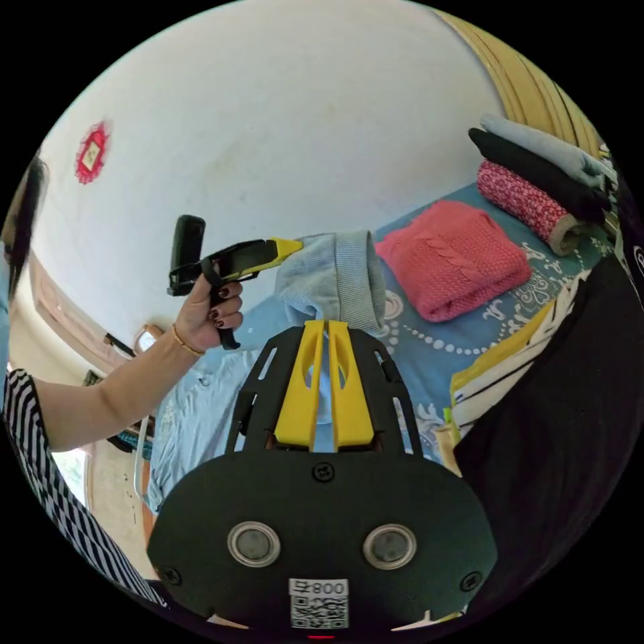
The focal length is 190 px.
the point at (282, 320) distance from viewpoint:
73.5 centimetres
